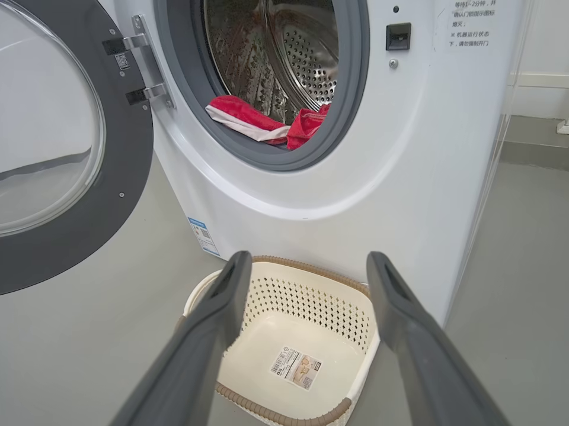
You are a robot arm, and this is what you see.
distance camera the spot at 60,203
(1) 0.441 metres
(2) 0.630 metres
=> 1
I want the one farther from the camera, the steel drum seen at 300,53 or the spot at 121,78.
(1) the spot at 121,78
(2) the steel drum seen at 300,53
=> 2
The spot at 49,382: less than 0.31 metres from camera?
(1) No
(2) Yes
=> 1
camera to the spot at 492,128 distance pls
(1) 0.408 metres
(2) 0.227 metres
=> 2
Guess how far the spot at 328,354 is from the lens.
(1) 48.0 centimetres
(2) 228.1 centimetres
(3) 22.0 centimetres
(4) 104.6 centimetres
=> 1
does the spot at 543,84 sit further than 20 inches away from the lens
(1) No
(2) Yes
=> 2
